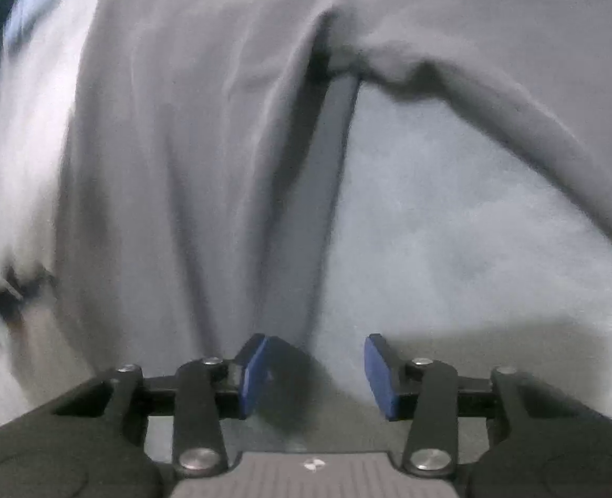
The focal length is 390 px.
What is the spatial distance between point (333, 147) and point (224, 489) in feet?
0.58

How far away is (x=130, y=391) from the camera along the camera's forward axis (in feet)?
0.26

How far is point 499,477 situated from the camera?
5.3 centimetres

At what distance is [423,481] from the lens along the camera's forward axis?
5.6 cm

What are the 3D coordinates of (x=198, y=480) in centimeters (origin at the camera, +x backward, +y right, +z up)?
(-5.6, -1.8, -3.9)

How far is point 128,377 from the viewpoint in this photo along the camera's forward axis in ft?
0.28

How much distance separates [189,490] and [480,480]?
49 millimetres

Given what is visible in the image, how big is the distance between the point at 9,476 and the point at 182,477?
3.3 cm

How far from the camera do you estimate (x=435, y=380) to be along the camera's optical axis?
0.09 meters

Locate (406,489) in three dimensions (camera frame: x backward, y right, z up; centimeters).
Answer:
(-5.4, 1.6, -3.9)

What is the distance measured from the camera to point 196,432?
2.64 inches

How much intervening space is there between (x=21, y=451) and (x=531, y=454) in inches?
3.78

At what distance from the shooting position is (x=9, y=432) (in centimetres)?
5.6

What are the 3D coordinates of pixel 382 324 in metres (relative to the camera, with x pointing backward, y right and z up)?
(-0.191, 0.038, -0.038)

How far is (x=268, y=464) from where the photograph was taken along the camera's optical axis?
0.202 ft

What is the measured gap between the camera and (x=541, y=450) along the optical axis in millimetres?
57
